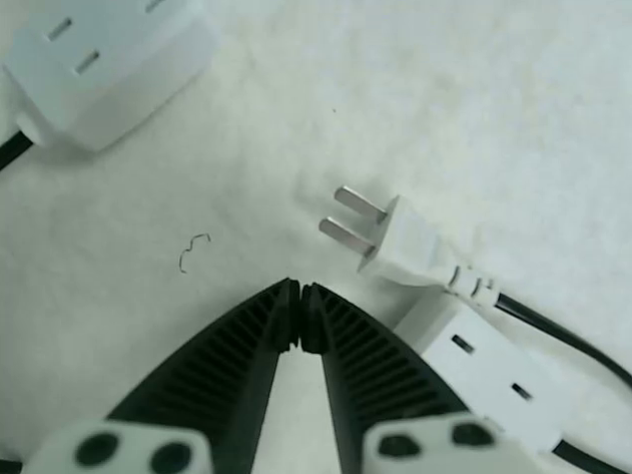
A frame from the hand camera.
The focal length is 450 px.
(1) Depth reading at the spot at (361, 390)? Report lengths in mm.
Solution: 90 millimetres
(2) What is the depth value of the spot at (68, 180)? Report lengths in mm.
Solution: 136 millimetres
(3) Would you say the spot at (37, 358) sits under 200 millimetres away from the camera? Reply YES or NO.
Solution: YES
(4) I want to know how far the spot at (440, 91) is from the camera. Report lengths in mm.
Solution: 138 millimetres
(5) How far does the camera sit from the spot at (202, 198)? Report lengths in mm.
Solution: 137 millimetres
(6) What depth would a depth sensor at the camera report for the spot at (93, 329)? Report lengths in mm.
Solution: 137 millimetres
(7) Camera-to-spot at (257, 146) range? Report lengths in mm.
Solution: 137 millimetres
